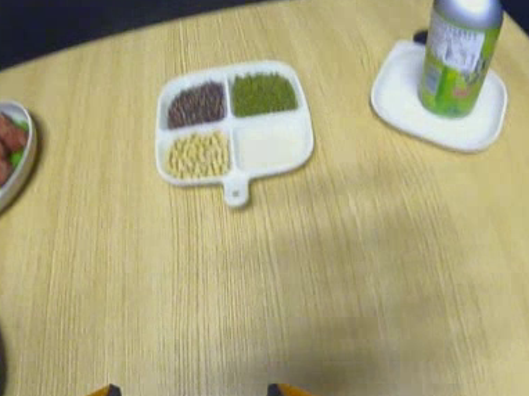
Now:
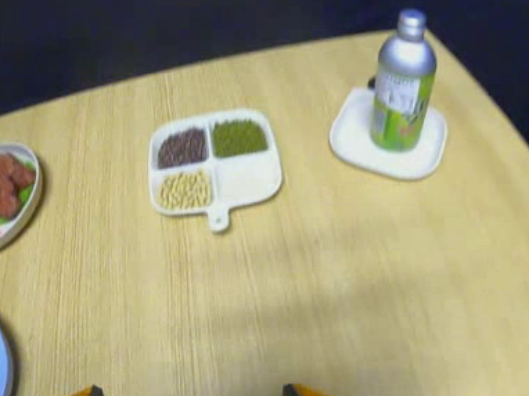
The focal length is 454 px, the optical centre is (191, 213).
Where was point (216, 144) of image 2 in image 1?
[236, 101]
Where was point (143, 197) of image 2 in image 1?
[149, 162]
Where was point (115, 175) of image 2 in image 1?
[118, 136]
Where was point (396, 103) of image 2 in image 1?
[454, 59]
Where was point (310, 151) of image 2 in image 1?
[348, 113]
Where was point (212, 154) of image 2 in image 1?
[231, 113]
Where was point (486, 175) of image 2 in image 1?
out of view
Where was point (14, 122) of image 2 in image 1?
[12, 78]
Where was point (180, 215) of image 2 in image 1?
[191, 185]
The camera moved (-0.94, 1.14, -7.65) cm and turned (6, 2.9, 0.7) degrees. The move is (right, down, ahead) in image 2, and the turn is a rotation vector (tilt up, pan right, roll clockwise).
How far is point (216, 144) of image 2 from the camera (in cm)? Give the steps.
In image 1: (236, 101)
Lens distortion: too large to triangulate
Depth ≈ 55.4 cm
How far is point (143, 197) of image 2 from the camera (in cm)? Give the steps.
In image 1: (149, 162)
Lens distortion: too large to triangulate
Depth ≈ 54.4 cm
